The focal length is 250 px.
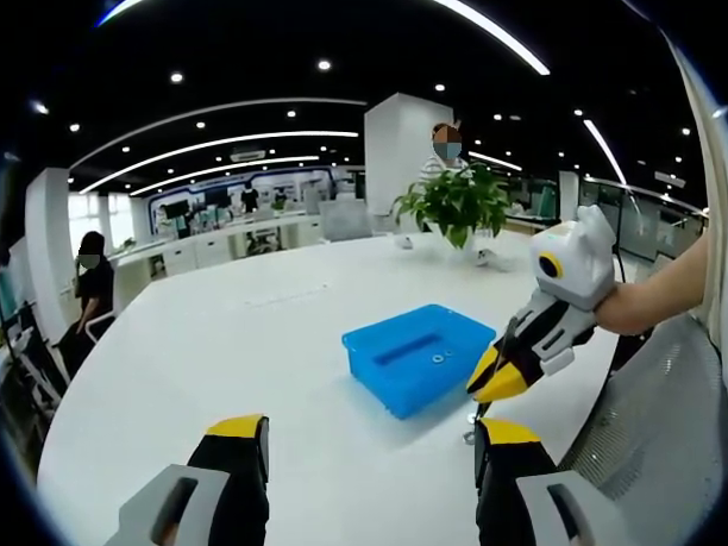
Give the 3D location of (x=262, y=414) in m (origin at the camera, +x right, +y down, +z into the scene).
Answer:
(-0.121, 0.160, 0.240)

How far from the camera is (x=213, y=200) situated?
4.58m

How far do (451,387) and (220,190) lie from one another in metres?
5.76

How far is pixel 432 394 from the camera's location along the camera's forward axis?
24.5 cm

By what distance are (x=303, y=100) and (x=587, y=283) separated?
4.20 meters

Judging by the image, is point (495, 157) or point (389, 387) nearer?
point (389, 387)

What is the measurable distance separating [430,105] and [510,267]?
3.19 metres

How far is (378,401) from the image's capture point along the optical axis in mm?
263

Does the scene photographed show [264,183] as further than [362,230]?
Yes

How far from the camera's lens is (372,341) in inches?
12.78

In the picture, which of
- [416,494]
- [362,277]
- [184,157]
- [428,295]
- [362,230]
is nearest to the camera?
[416,494]

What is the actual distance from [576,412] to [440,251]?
2.704ft

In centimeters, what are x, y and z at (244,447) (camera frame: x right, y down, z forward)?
(-4.5, 6.2, 6.7)

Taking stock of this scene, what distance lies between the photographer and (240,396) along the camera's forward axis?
267mm

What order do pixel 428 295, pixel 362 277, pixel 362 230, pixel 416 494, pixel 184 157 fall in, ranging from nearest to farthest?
pixel 416 494, pixel 428 295, pixel 362 277, pixel 362 230, pixel 184 157

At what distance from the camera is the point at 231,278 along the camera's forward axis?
30.04 inches

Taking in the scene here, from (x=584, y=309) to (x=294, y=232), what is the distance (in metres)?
2.98

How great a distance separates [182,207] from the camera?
13.562ft

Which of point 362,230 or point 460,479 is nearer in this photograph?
point 460,479

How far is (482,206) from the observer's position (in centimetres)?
68.1

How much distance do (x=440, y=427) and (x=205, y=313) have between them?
55.2cm

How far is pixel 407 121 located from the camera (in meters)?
2.84

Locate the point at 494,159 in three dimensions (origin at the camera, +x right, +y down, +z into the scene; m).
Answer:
(2.690, -2.467, 4.410)
